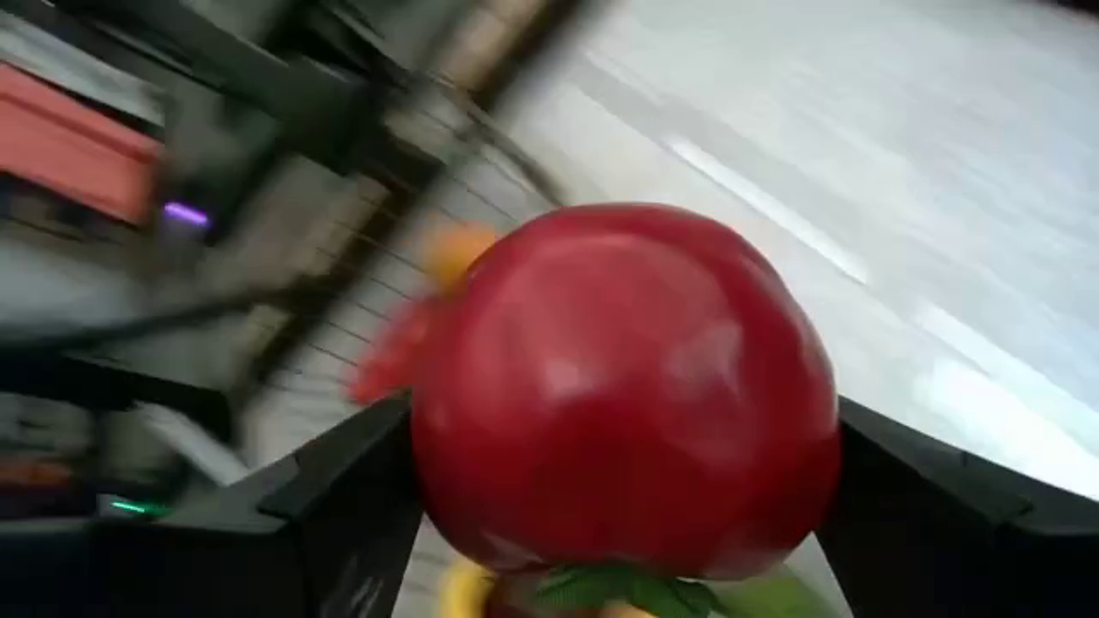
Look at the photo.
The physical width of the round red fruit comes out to 6cm.
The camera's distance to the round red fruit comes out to 7cm.
